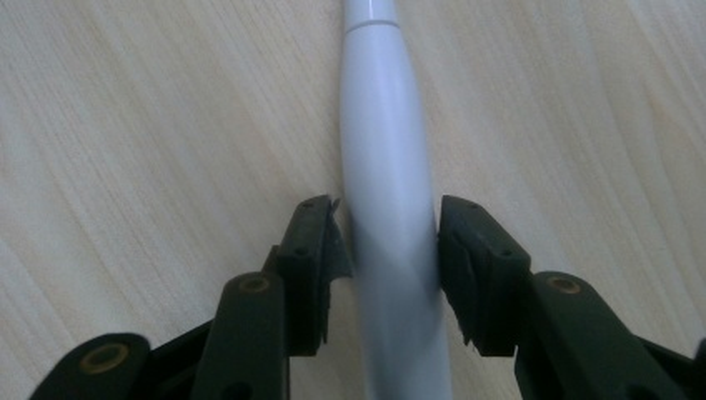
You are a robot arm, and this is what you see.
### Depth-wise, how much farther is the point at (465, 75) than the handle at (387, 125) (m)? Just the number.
0.036

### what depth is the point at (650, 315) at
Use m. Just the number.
0.131

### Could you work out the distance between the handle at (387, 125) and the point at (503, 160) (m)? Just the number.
0.058

